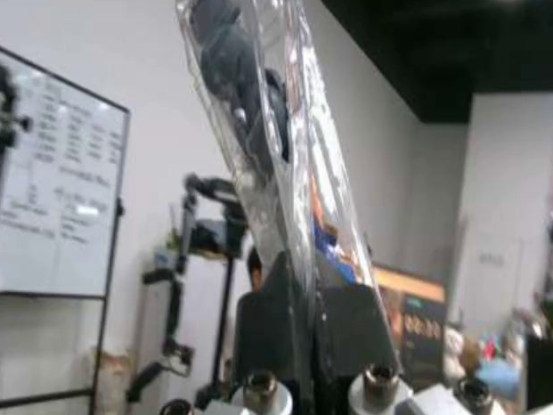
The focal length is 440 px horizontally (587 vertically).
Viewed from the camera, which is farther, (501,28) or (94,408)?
(501,28)

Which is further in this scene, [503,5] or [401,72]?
[401,72]

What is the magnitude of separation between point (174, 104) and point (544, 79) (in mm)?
4244

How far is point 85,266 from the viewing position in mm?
2370

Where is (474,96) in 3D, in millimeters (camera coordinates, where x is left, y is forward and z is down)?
(-2418, 5455, -1015)

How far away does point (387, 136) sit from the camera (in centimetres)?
522.3

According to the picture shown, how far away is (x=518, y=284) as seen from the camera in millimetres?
4855

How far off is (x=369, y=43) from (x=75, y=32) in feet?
10.583

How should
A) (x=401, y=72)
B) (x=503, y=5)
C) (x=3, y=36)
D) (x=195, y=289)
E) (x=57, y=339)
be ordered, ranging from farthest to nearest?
(x=401, y=72) → (x=503, y=5) → (x=195, y=289) → (x=57, y=339) → (x=3, y=36)

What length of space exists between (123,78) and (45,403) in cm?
150.7

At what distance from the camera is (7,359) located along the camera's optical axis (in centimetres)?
224.6

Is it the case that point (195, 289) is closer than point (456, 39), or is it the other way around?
point (195, 289)

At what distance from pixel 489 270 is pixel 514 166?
0.945 metres

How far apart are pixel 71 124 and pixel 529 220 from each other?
4750 millimetres

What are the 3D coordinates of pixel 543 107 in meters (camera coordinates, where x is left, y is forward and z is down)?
(-3.021, 5.039, -0.846)

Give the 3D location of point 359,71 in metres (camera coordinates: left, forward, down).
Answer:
(-0.855, 4.631, -1.060)

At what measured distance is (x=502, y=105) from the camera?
17.224 ft

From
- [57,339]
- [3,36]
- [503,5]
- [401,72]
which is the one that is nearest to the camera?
[3,36]

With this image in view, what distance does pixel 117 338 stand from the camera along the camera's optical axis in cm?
265.1

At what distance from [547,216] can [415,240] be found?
1.453m

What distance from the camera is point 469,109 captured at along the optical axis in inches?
219.99

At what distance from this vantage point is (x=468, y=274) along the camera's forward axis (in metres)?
5.101

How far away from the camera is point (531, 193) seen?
496.4 centimetres
